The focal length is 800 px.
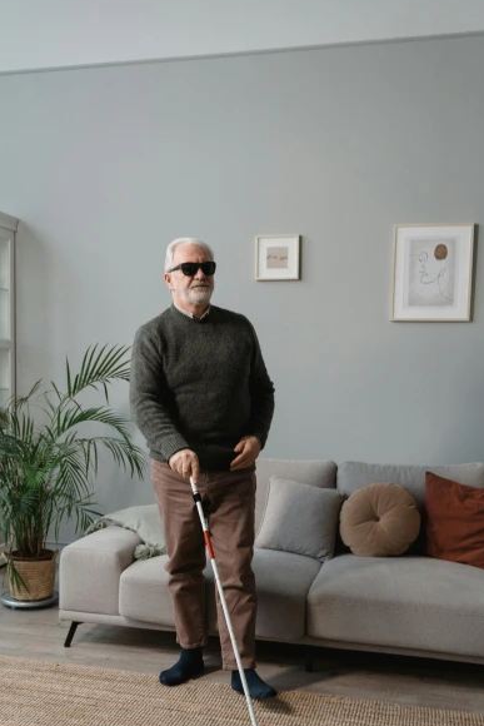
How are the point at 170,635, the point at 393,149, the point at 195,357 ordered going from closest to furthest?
1. the point at 195,357
2. the point at 170,635
3. the point at 393,149

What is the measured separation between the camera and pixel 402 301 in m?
4.03

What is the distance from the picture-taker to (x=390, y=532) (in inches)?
127

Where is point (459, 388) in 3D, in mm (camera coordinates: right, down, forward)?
(1066, 127, 3957)

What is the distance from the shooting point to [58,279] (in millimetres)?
4568

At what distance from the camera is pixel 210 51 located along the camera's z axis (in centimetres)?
428

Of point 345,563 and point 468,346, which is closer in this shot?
point 345,563

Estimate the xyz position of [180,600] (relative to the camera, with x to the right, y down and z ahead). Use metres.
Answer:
(-0.22, 0.85, 2.84)

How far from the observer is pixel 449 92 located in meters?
3.98

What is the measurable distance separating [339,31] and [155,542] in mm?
2650

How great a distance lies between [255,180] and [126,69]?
0.96 m

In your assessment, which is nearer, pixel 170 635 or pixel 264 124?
pixel 170 635

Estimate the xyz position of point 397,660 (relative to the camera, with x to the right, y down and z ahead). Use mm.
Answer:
(614, 1175, 3127)

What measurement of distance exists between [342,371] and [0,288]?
1.97 m

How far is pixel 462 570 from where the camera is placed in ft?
10.00

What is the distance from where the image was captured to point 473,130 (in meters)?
3.95

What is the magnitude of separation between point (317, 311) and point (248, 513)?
64.4 inches

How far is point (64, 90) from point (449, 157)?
214cm

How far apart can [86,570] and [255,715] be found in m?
0.97

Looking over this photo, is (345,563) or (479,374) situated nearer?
(345,563)

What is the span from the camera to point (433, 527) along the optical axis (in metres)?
3.27

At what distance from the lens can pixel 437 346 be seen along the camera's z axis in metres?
3.99

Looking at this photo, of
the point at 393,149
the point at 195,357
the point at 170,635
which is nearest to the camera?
the point at 195,357
